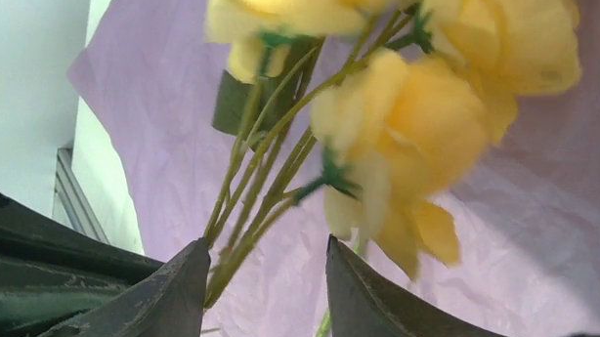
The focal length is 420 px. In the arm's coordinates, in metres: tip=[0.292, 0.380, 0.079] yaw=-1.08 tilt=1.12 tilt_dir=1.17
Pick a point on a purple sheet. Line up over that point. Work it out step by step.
Purple sheet: pixel (565, 208)
Where the gripper would land: (384, 226)
Error right in the picture: about 0.070 m
Error up in the picture: about 0.016 m
Picture right, in the arm's axes = (cos(yaw), sin(yaw)) = (cos(-1.08), sin(-1.08)) = (0.471, -0.882)
Picture up, in the arm's axes = (-sin(yaw), cos(yaw)) = (0.882, 0.471)
Move = error right * picture right + error up * picture up = 0.070 * (0.471, -0.882) + 0.016 * (0.882, 0.471) = (0.047, -0.054) m
Target = tip + move = (0.292, 0.380) + (0.047, -0.054) = (0.339, 0.326) m
Length of the move = sqrt(0.047^2 + (-0.054)^2) = 0.072 m
Lined up before the move (within 0.02 m)? 0.072 >= 0.02, so no
